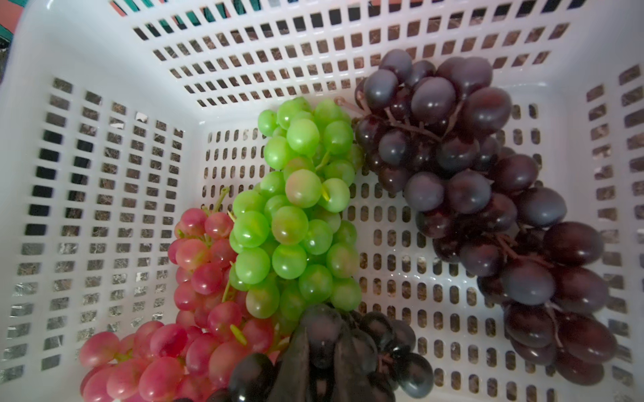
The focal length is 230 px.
If I drew a straight line from the spot at pixel (383, 92) to the spot at pixel (423, 244), how long would it be (cm)? Leave out the unit.
=> 9.5
how far apart the white basket near (104, 174) and the spot at pixel (269, 36)
[cm] Leave out the unit.
=> 13.9
Which sits closer to the camera, the spot at pixel (383, 92) or the white basket near (104, 174), in this frame?
=> spot at pixel (383, 92)
